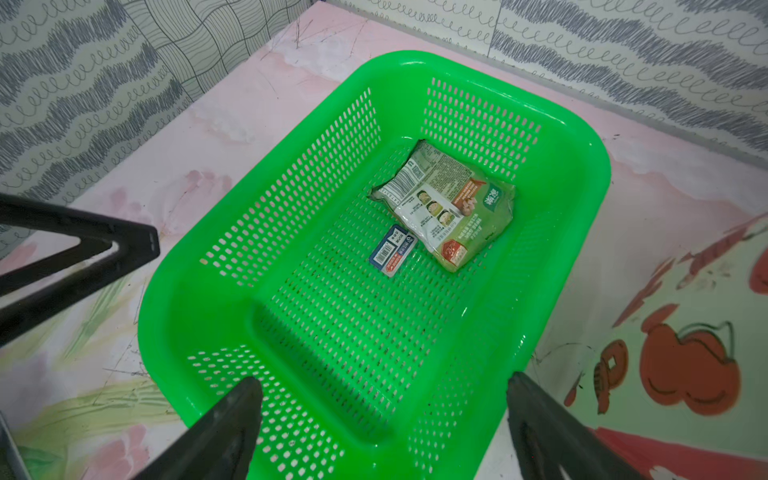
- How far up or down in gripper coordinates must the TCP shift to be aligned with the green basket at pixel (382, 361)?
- down: 13.4 cm
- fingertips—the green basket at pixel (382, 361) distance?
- about 18.2 cm
